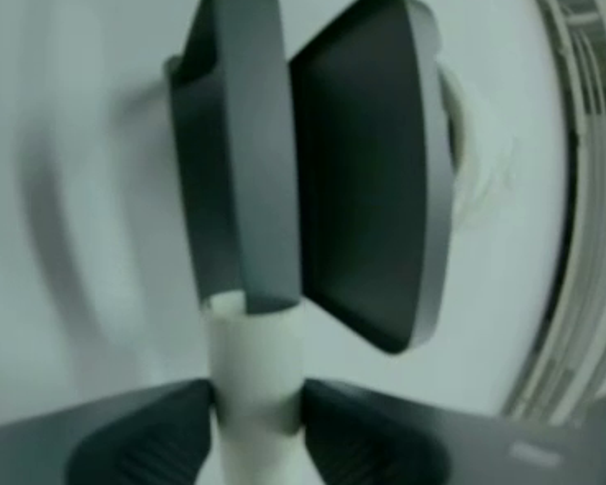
shallower of the spot at pixel (329, 323) and the spot at pixel (197, 364)	The spot at pixel (197, 364).
depth at the spot at pixel (370, 421)	6.3cm.
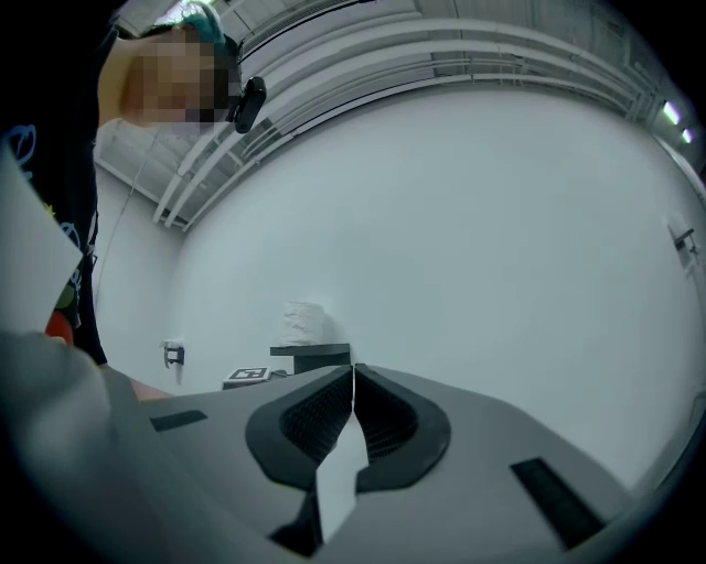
shallower of the spot at pixel (255, 331) and the spot at pixel (213, 316)	The spot at pixel (255, 331).
depth at the spot at pixel (357, 273)	43.2cm.
